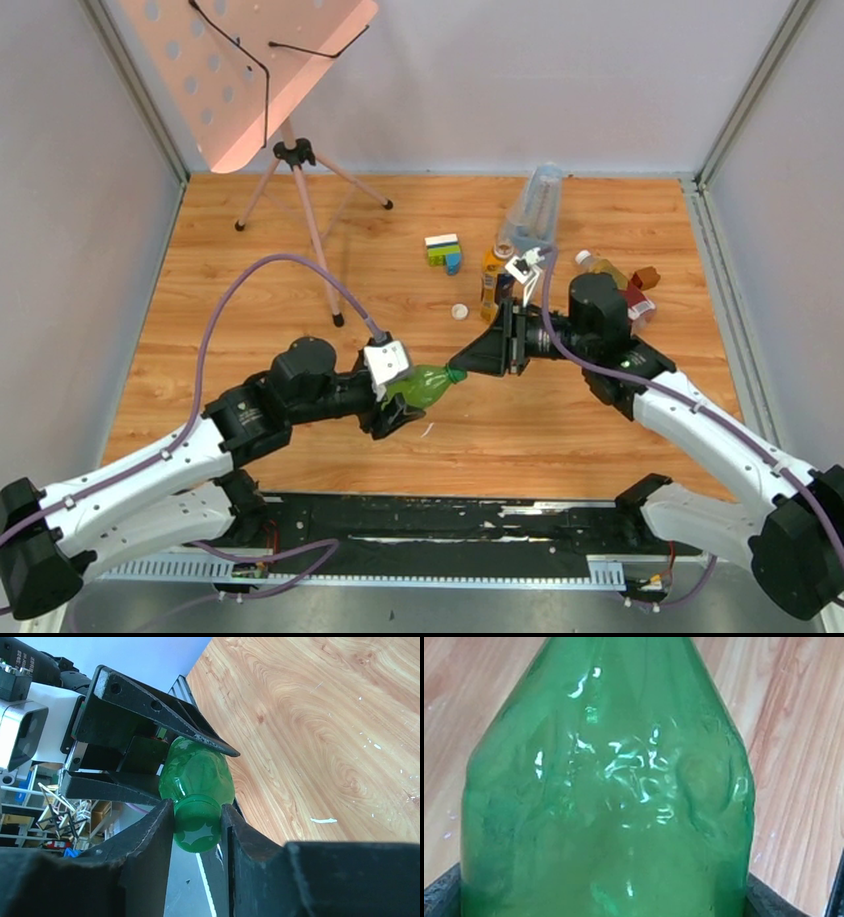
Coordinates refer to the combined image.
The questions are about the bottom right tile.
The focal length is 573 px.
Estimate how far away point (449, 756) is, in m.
0.339
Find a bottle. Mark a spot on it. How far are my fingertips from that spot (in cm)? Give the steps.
Where the fingertips would meet: at (603, 871), depth ≈ 14.9 cm
Bottle: at (607, 826), depth ≈ 9.6 cm
Ahead = object depth − fingertip depth = 9.6 − 14.9 = -5.3 cm
Right of the fingertips ≈ 0.1 cm
Down from the fingertips ≈ -1.4 cm
Straight-line distance = √(ahead² + right² + down²) = √((-5.3)² + 0.1² + (-1.4)²) = 5.5 cm
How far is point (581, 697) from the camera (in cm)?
10.1
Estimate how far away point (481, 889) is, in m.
0.104
